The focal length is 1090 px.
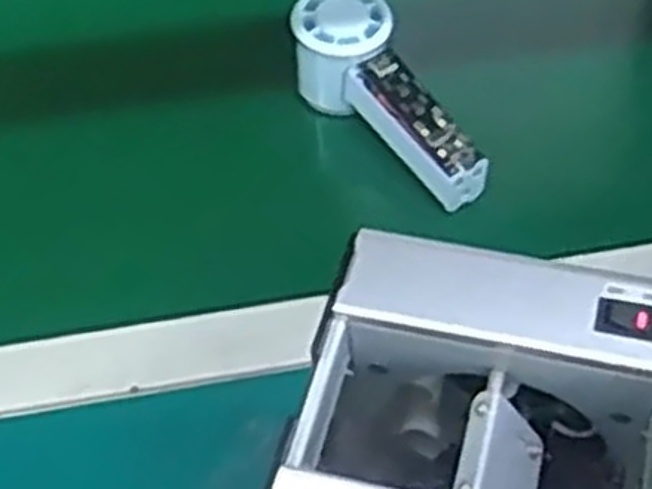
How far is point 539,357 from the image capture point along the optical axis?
378 mm

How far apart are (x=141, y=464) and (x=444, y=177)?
0.216 m

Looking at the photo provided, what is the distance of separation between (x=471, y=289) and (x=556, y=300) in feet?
0.098

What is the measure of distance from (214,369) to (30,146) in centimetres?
25.1

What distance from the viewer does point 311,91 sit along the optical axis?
64.4 centimetres

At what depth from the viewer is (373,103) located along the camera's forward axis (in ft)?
2.035

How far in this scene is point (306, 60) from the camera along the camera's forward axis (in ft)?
2.082

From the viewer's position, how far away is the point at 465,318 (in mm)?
380

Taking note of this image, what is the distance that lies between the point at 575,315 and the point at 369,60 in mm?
282

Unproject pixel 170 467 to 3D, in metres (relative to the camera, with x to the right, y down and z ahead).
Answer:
(-0.075, 0.108, 0.530)

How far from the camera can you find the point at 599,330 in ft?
1.211

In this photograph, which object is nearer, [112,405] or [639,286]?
[639,286]

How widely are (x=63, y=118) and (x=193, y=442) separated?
0.892 ft

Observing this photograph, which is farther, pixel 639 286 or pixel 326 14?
pixel 326 14

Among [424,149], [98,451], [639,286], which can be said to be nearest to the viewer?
[639,286]

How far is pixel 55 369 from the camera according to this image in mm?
551

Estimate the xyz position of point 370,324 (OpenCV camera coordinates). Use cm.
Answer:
(1.6, 2.8, 38.3)

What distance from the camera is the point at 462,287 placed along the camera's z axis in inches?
15.18

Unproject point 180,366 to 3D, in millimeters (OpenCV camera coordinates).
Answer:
(-72, 61, 545)

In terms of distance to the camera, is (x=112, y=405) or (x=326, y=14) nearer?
(x=112, y=405)

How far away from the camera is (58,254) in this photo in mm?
725

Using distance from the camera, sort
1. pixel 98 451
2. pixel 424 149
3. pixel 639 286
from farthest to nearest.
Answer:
pixel 424 149, pixel 98 451, pixel 639 286

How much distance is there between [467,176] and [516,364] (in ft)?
0.724
